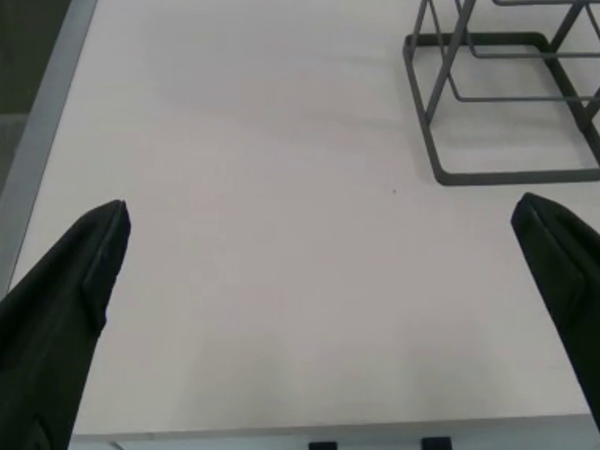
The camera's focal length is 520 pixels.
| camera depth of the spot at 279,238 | 31.4cm |
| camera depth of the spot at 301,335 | 27.7cm |
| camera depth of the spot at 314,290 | 29.3cm |
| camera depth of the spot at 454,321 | 28.2cm |
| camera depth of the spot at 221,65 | 41.2cm |
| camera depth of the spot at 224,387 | 25.9cm |
